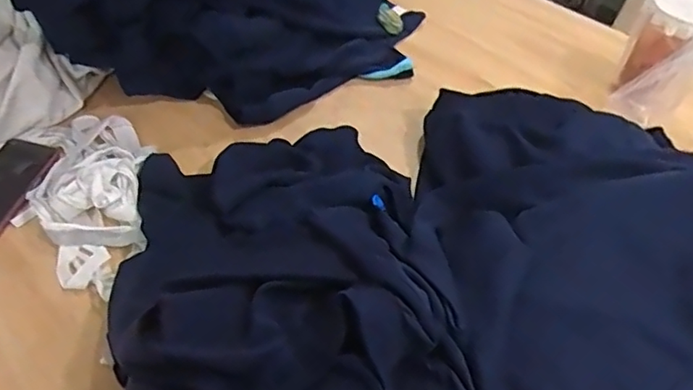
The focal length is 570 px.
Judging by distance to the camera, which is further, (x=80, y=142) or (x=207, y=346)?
(x=80, y=142)

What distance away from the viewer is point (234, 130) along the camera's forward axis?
2.642 feet

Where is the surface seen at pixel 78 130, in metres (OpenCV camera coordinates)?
(-0.377, -0.091, 0.750)

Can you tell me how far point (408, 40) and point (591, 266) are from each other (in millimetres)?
575

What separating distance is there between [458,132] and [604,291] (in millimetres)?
273

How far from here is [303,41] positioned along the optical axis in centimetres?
83.0

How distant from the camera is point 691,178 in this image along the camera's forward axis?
0.60 m

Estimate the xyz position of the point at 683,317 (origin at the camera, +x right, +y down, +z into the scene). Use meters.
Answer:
(0.282, 0.104, 0.528)

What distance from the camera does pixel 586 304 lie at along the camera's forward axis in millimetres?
545

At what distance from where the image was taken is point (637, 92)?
88.5 centimetres

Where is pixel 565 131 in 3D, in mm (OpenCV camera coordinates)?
(251, -75, 704)

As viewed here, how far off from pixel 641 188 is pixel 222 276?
41.8 cm

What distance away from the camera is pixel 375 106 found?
91.4 centimetres

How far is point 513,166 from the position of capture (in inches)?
26.84

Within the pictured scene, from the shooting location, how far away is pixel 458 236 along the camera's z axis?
615 mm

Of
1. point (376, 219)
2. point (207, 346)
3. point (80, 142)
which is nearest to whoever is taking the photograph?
point (207, 346)

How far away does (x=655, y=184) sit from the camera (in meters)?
0.60

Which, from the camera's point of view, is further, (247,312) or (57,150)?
(57,150)

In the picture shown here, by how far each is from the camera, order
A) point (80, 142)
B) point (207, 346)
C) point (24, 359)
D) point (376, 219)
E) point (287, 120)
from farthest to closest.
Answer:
point (287, 120) > point (80, 142) > point (376, 219) > point (24, 359) > point (207, 346)

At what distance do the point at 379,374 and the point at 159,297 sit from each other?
0.20 m

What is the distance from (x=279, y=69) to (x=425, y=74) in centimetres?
26.7

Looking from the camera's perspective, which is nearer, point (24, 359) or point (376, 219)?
point (24, 359)

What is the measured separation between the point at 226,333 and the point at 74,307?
226mm
